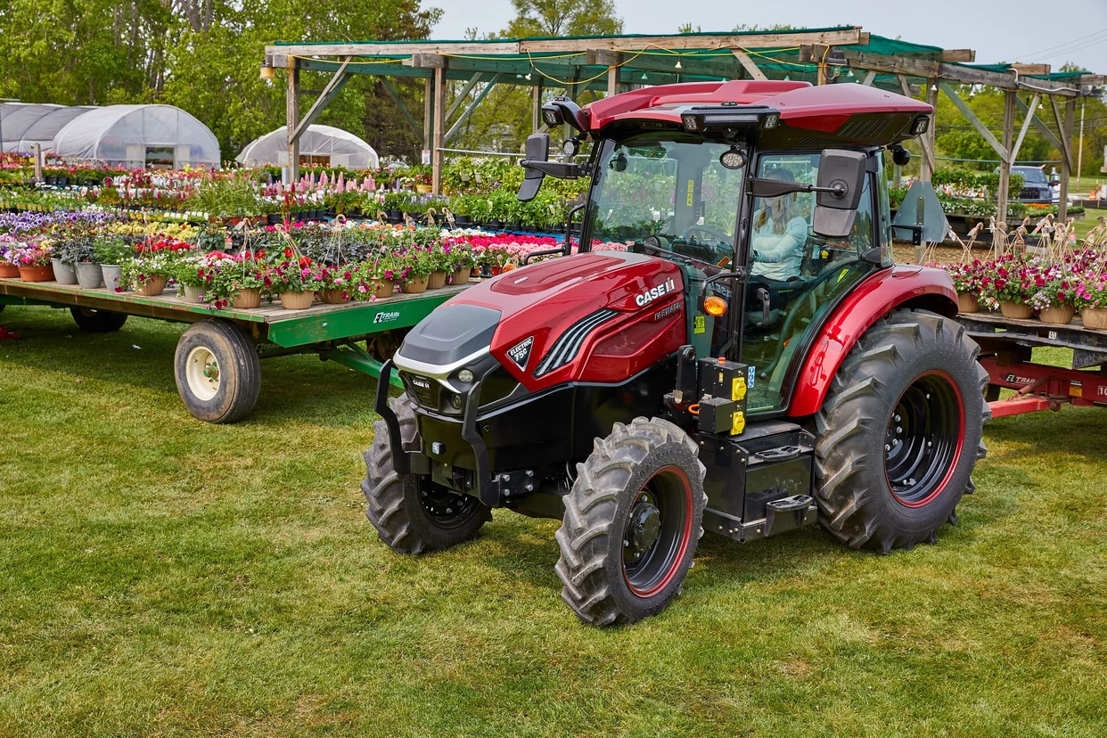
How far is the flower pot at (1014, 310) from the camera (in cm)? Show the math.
Opposite edges: (1000, 308), (1032, 310)
True span ≈ 20.7 cm
Apparent span = √((1032 − 1000)² + (310 − 308)²) = 32 px
Focal length ≈ 1070 px
Distance from the camera = focal length × true span ÷ apparent span = 1070 × 20.7 ÷ 32 = 692.2 cm
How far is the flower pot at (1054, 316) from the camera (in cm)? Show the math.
Opposite edges: (1038, 314), (1073, 314)
True span ≈ 21.2 cm
Apparent span = 1073 − 1038 = 35 px
Distance from the camera = focal length × true span ÷ apparent span = 1070 × 21.2 ÷ 35 = 648.1 cm
